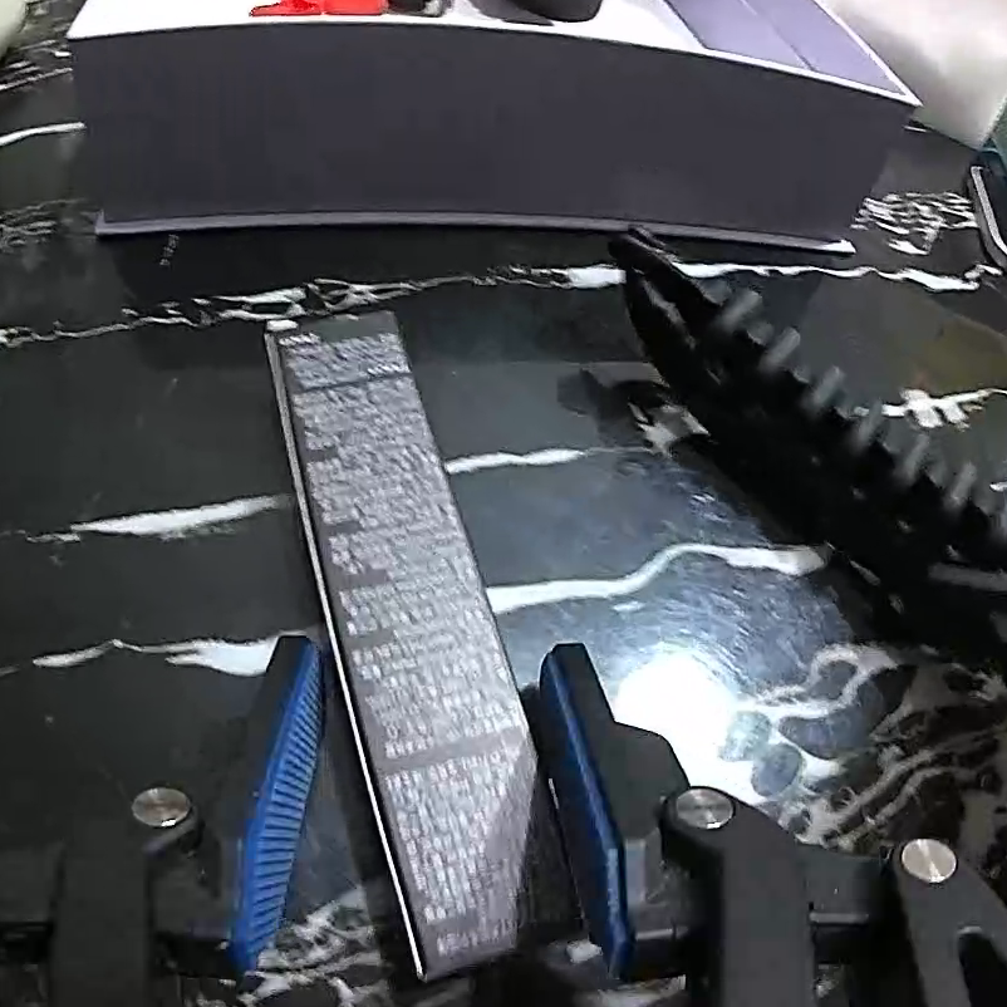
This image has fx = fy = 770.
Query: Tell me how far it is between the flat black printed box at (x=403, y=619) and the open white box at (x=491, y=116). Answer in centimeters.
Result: 12.2 centimeters.
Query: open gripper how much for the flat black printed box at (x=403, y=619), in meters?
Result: 0.026 meters.
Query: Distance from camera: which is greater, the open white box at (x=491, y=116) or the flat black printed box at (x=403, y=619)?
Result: The open white box.
